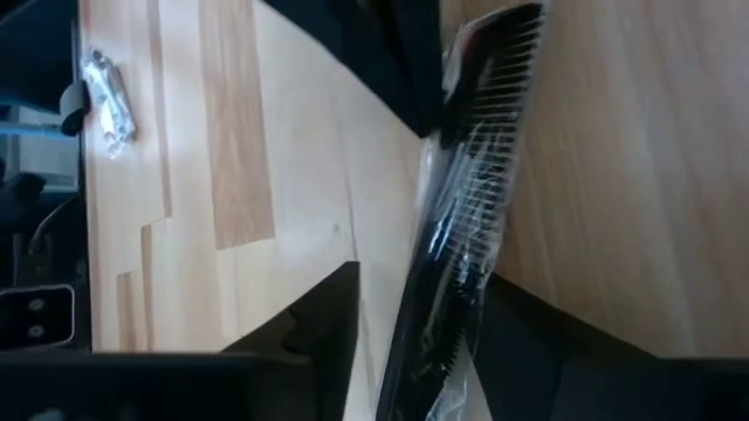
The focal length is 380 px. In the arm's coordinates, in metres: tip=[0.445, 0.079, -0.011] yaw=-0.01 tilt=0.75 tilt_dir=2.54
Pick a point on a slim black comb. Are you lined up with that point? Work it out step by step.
Slim black comb: pixel (461, 235)
Going straight down, the gripper lands at: (413, 277)
Offset right in the image ≈ 0.020 m
Offset up in the image ≈ 0.013 m
Image right, in the arm's axes = (cos(yaw), sin(yaw)) = (cos(-0.01), sin(-0.01)) = (1.000, -0.010)
Image up, in the arm's axes = (-sin(yaw), cos(yaw)) = (0.010, 1.000)
Move = offset right · image right + offset up · image up = 0.020 · (1.000, -0.010) + 0.013 · (0.010, 1.000) = (0.020, 0.013) m
Target = tip + move = (0.445, 0.079) + (0.020, 0.013) = (0.465, 0.092) m
Distance to move = √(0.020² + 0.013²) = 0.024 m
Lined up (within 0.02 m)? 0.024 ≥ 0.02, so no
